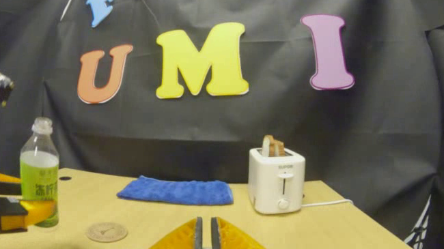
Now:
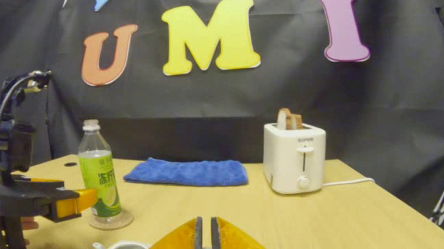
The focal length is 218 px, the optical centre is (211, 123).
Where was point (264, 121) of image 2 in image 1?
[250, 145]
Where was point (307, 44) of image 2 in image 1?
[293, 72]
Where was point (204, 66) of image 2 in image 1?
[195, 91]
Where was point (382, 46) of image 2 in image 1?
[368, 72]
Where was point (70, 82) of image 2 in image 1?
[65, 98]
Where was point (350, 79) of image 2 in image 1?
[334, 106]
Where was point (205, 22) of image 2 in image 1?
[198, 48]
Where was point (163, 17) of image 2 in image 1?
[158, 40]
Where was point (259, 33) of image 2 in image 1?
[249, 60]
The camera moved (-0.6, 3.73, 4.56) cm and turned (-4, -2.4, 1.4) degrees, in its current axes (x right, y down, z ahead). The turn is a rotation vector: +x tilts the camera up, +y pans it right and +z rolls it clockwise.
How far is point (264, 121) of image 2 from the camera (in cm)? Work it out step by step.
Same point in image 1: (250, 145)
Lens distortion: small
Without the rotation = (250, 145) rotated by (4, 2.4, -1.4) degrees = (260, 129)
Disparity in y = 129 - 121 = 8 px, too small to triangulate
Depth ≈ 68.7 cm
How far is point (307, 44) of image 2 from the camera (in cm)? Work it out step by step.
Same point in image 1: (293, 72)
Lens distortion: too large to triangulate
Depth ≈ 59.9 cm
